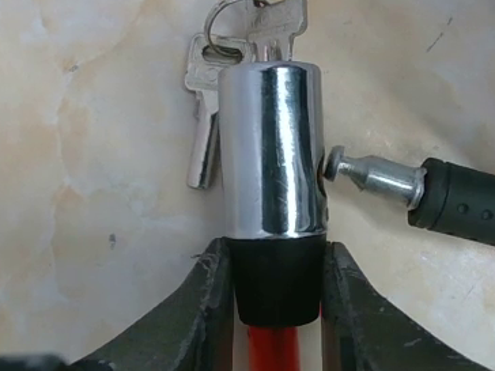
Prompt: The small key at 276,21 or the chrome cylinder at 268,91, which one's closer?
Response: The chrome cylinder.

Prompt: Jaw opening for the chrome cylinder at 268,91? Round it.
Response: 0.02 metres.

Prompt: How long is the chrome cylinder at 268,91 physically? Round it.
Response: 0.04 metres.

